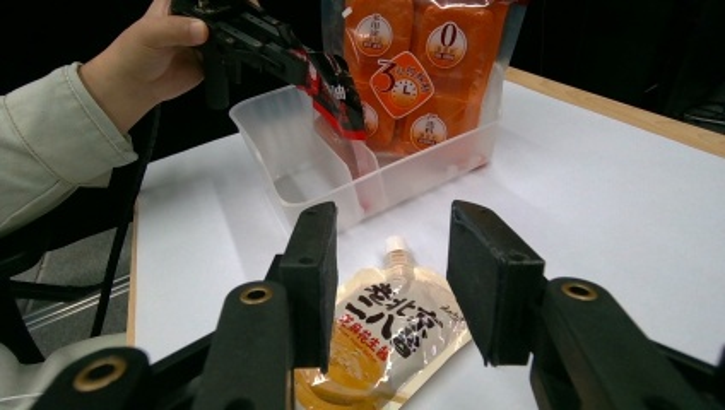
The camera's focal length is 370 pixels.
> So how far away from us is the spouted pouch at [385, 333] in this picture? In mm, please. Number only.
227
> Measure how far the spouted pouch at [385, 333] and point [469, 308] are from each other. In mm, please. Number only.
149
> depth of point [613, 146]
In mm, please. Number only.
367
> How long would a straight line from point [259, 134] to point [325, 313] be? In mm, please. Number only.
332
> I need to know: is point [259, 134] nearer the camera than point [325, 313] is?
No
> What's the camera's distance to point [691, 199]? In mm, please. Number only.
297
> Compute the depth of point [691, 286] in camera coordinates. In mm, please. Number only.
238
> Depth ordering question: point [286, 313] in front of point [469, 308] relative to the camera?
Yes
